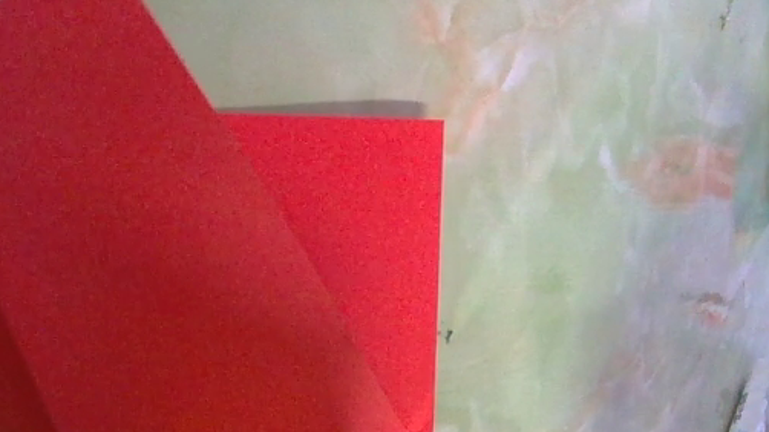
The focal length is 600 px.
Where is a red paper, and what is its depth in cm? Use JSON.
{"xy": [206, 382], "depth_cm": 7.3}
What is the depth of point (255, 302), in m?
0.07
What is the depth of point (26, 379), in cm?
6.1
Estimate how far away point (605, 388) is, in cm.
17.5
